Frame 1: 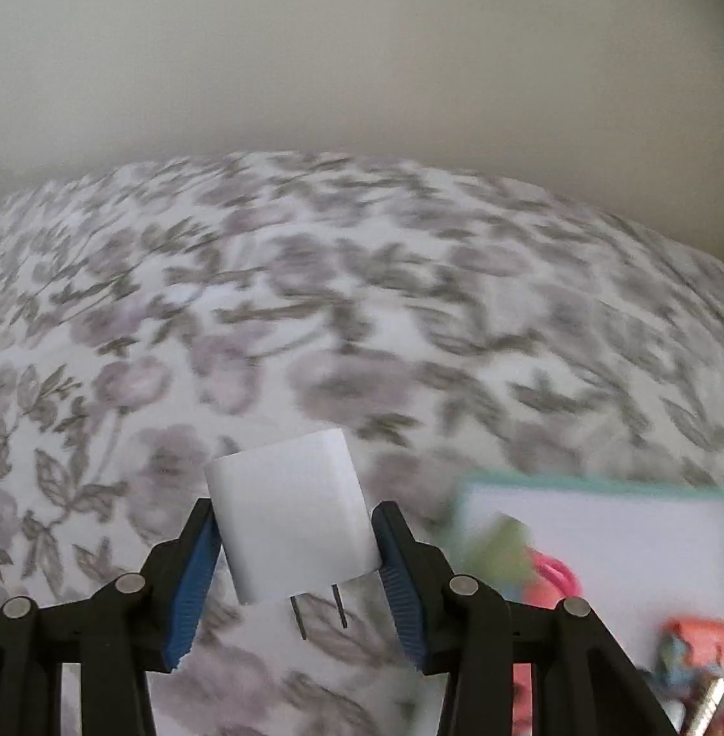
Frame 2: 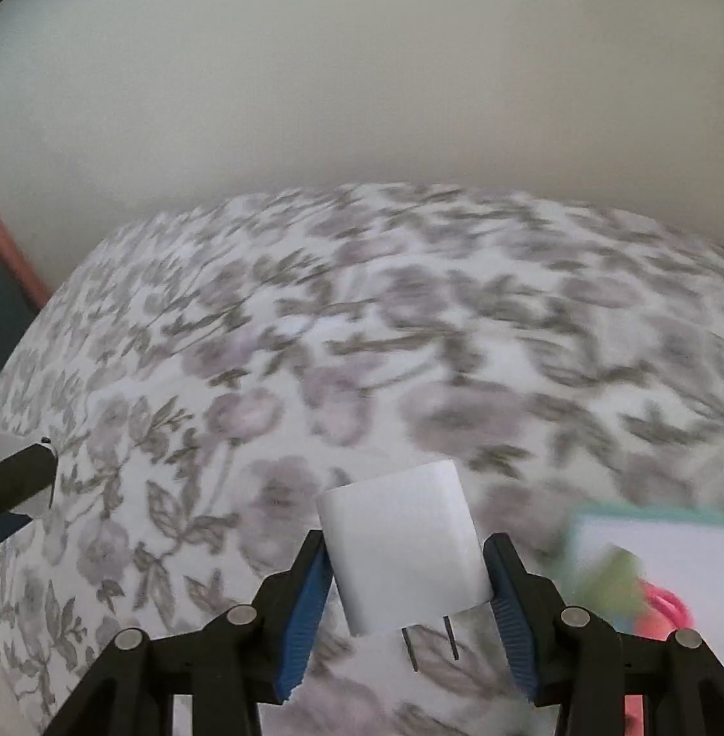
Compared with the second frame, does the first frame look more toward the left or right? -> right
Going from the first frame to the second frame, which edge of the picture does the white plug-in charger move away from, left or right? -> left
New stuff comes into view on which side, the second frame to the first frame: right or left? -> right
